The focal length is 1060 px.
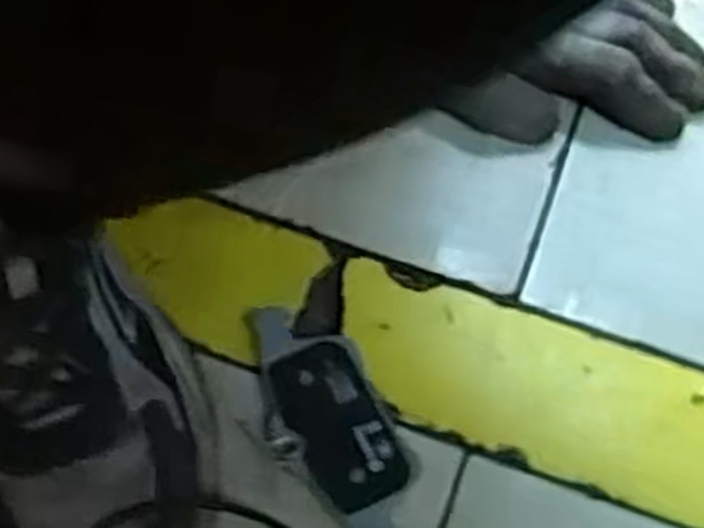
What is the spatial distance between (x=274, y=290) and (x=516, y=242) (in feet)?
0.384

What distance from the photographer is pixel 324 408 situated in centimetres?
44.9

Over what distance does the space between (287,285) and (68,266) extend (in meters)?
0.121

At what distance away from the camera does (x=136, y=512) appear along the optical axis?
1.288ft

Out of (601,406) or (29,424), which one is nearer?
(29,424)

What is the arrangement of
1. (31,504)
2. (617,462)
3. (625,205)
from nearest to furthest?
(31,504)
(617,462)
(625,205)

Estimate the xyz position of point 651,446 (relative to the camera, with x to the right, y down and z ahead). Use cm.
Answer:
(12.9, 8.0, 47.3)

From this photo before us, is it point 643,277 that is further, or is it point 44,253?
point 643,277

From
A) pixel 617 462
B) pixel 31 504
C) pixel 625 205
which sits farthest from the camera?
pixel 625 205

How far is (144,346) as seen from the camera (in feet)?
1.402

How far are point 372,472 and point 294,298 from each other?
0.305ft

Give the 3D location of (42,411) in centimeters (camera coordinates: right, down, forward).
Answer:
(-11.9, 5.6, 39.4)

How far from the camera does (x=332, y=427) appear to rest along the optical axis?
1.461 feet

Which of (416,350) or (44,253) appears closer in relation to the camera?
(44,253)

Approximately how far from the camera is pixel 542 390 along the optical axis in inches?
18.71

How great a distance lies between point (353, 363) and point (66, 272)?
0.432 feet

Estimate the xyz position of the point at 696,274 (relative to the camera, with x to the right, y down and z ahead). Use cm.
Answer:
(15.7, 0.6, 51.1)

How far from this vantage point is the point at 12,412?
0.390 metres

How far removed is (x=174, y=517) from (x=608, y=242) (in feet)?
0.796

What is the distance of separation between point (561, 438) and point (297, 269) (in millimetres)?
140

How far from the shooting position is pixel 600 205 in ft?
1.712

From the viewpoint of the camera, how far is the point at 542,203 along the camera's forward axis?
522mm

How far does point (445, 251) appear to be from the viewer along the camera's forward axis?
0.511 metres
